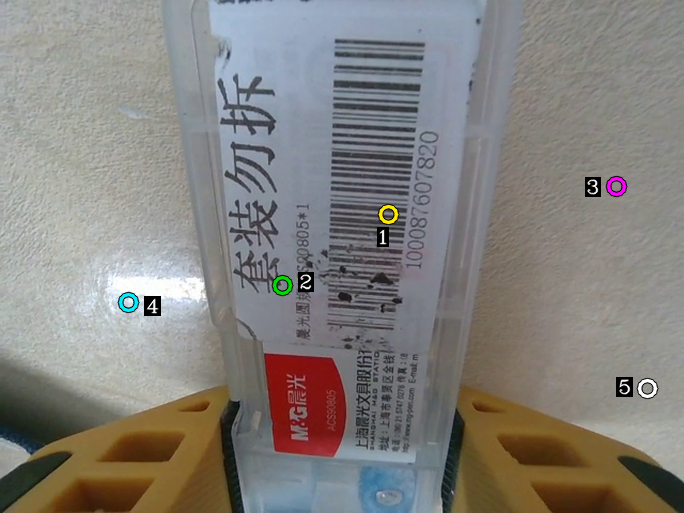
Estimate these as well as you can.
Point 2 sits 6.5 centimeters from the camera.
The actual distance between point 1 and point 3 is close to 4.2 centimeters.
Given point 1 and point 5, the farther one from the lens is point 5.
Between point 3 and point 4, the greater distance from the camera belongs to point 4.
